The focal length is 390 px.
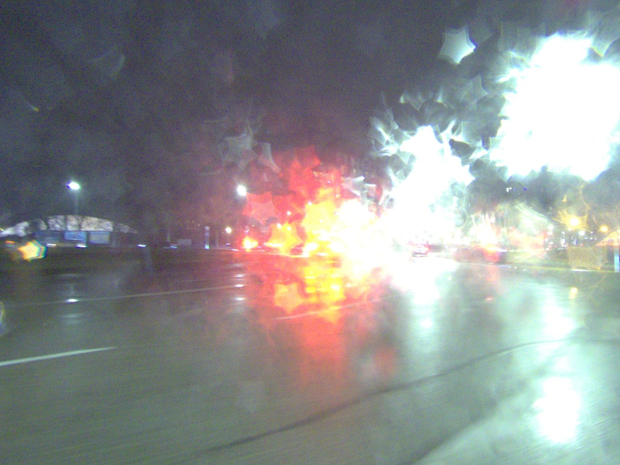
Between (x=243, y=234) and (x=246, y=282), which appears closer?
(x=246, y=282)

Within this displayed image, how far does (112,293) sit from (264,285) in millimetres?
3742

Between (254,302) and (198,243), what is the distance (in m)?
36.1

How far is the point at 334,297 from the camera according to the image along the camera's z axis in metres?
9.15

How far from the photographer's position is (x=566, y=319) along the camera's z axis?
7.02 metres

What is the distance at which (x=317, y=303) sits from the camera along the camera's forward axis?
27.4ft

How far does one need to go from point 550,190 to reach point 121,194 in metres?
23.6

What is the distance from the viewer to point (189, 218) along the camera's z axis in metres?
70.4

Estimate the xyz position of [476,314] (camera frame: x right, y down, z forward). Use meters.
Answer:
(3.24, 1.54, 7.42)

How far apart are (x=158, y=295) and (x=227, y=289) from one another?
1803 millimetres

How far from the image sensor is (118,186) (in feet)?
76.9

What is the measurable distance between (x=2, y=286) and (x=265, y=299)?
714 cm

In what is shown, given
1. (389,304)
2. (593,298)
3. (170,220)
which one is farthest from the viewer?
(170,220)

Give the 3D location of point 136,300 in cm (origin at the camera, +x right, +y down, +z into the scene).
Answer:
(-368, 140, 837)

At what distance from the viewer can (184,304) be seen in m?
8.15

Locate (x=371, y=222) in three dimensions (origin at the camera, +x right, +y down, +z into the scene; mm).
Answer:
(5556, -888, 34622)

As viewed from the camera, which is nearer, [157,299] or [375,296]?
[157,299]

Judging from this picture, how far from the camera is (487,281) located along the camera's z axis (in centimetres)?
1305

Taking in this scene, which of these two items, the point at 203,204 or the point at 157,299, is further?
the point at 203,204

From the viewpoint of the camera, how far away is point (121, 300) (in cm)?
848

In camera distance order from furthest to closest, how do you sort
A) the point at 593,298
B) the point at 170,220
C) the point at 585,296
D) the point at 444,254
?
1. the point at 170,220
2. the point at 444,254
3. the point at 585,296
4. the point at 593,298

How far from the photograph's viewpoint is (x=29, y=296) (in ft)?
28.7

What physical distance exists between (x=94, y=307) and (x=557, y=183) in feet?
64.4
